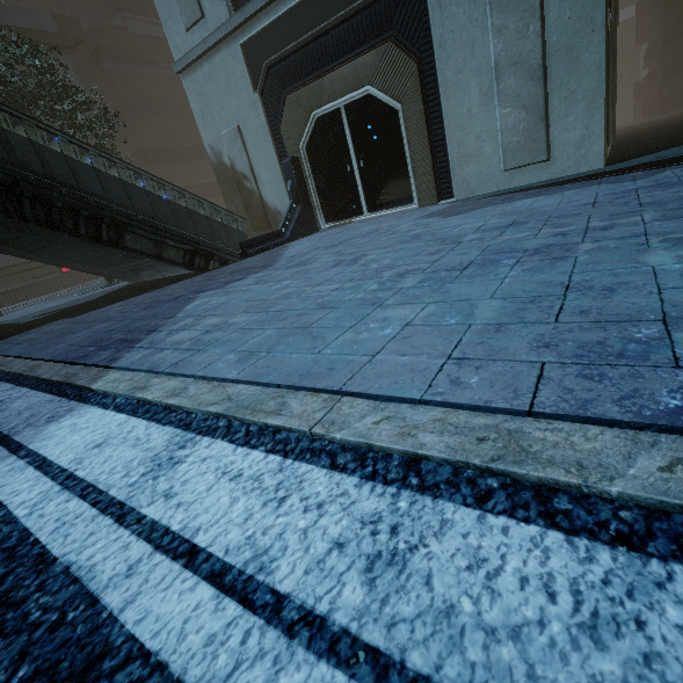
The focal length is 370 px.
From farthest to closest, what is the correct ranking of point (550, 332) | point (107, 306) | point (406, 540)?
1. point (107, 306)
2. point (550, 332)
3. point (406, 540)

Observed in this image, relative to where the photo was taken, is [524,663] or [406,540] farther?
[406,540]

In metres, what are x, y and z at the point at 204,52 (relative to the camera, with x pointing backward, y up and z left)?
(-11.96, 9.18, 4.35)

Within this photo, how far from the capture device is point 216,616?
949mm

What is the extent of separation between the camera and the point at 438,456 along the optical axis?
1.25 metres

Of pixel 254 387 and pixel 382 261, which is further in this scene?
pixel 382 261

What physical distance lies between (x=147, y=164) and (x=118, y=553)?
34234 mm

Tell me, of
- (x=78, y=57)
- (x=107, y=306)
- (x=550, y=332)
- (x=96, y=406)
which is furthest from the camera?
(x=78, y=57)

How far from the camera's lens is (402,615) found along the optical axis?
2.74ft

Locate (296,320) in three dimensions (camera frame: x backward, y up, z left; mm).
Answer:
(-3111, 173, 376)

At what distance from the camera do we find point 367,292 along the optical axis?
3.35 metres

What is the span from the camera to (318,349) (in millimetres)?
2362

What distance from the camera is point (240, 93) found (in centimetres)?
1194

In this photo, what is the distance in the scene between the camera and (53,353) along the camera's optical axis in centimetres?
456

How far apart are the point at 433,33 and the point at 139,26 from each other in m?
31.3

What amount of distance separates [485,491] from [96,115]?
51.7ft

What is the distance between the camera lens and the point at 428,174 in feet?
32.4

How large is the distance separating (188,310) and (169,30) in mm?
12863

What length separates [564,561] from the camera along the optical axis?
87cm

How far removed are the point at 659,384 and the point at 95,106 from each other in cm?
3413

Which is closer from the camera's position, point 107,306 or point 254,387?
point 254,387

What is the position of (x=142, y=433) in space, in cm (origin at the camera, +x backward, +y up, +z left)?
(-208, -51, 111)

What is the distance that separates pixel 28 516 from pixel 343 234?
8.14 m
